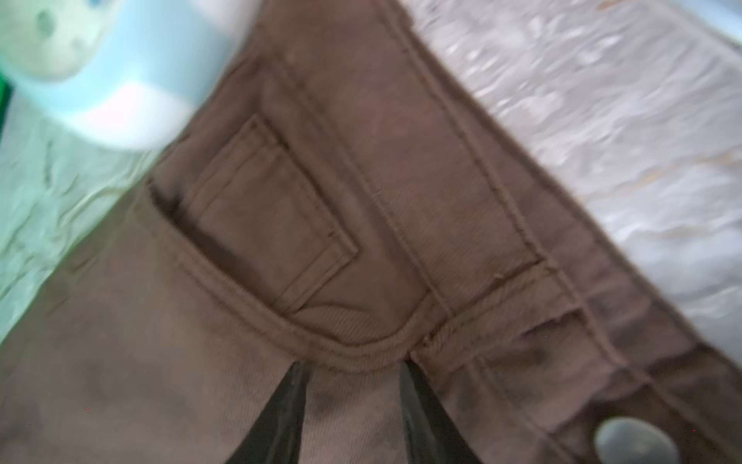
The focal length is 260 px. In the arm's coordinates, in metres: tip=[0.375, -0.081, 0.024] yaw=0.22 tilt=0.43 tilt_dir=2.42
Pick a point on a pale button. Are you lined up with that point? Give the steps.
Pale button: at (630, 442)
Going straight down, the gripper lands at: (354, 365)
Gap right in the image ~ 0.084 m
Gap up in the image ~ -0.006 m
Image right, in the arm's axes = (cos(yaw), sin(yaw)) = (cos(0.22), sin(0.22)) = (0.976, 0.218)
Image up, in the arm's axes = (-sin(yaw), cos(yaw)) = (-0.218, 0.976)
Move = gap right * image right + gap up * image up = 0.084 * (0.976, 0.218) + (-0.006) * (-0.218, 0.976) = (0.083, 0.012) m
New position = tip + move = (0.375, -0.081) + (0.083, 0.012) = (0.458, -0.069) m
Length of the move = sqrt(0.083**2 + 0.012**2) = 0.084 m
Lined up (within 0.02 m)? 0.084 >= 0.02, so no
